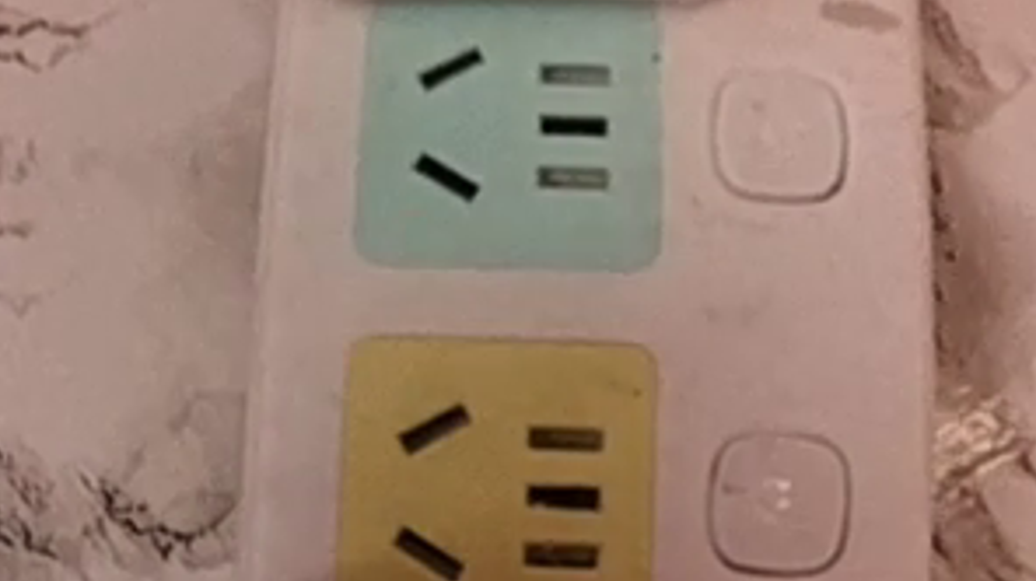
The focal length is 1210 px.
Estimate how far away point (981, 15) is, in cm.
16.1
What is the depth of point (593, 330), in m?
0.131
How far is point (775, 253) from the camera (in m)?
0.130
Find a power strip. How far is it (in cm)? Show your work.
Location: (589, 355)
Edges: (271, 142), (925, 167)
Size in the image = √((925 - 271)² + (167 - 142)²) = 654 px
True size ≈ 7.6 cm
Distance = focal length × true size / size in the image = 1210 × 7.6 / 654 = 14.1 cm
